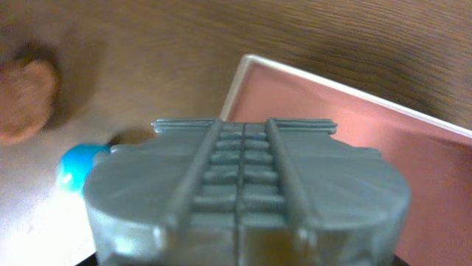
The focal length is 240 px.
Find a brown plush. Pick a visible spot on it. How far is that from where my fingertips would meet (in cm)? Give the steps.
Where the fingertips would meet: pixel (233, 220), depth ≈ 9.5 cm
Brown plush: pixel (28, 80), depth ≈ 26.2 cm
Forward = object depth - fingertip depth = 26.2 - 9.5 = 16.7 cm
Right of the fingertips ≈ -22.7 cm
Down from the fingertips ≈ -9.2 cm
Distance = sqrt(forward^2 + right^2 + down^2) = sqrt(16.7^2 + (-22.7)^2 + (-9.2)^2) = 29.6 cm
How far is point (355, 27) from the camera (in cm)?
22.5
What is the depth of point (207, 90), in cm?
26.0
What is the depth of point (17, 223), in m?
0.328
